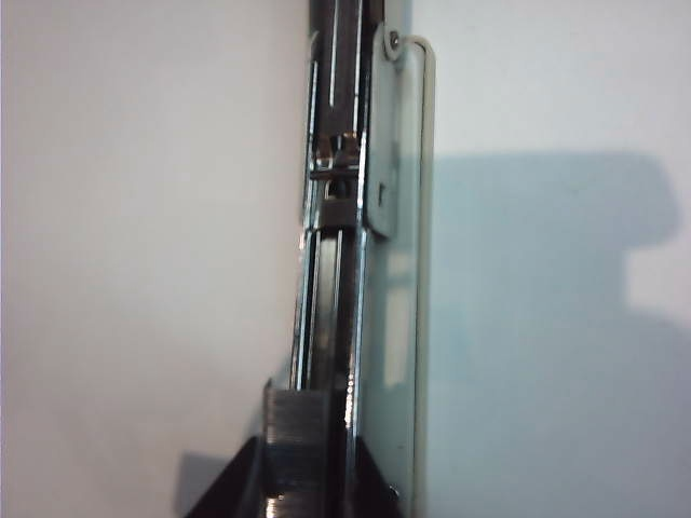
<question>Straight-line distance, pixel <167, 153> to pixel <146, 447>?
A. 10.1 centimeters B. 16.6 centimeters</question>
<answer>A. 10.1 centimeters</answer>
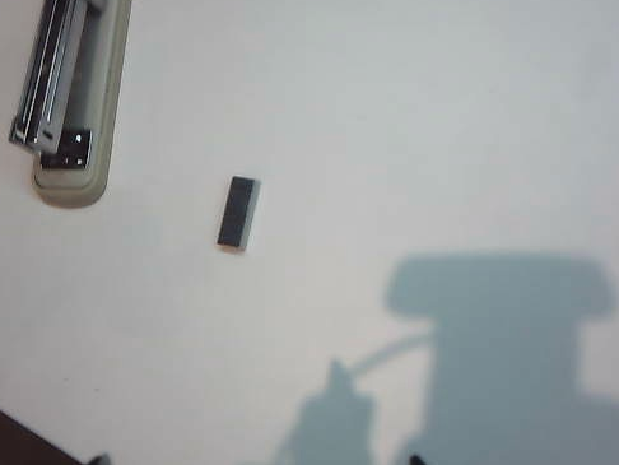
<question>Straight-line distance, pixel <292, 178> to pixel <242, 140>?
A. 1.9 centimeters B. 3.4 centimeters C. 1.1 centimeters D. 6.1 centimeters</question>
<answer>B. 3.4 centimeters</answer>
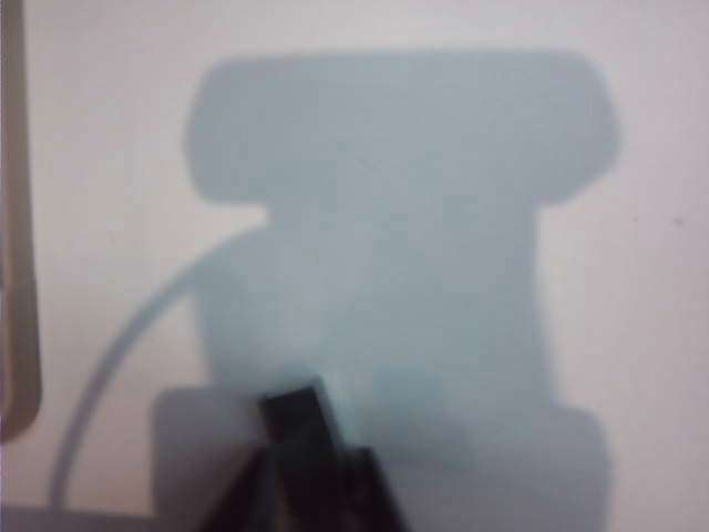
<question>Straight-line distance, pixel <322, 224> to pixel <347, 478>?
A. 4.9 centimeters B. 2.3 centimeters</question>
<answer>A. 4.9 centimeters</answer>
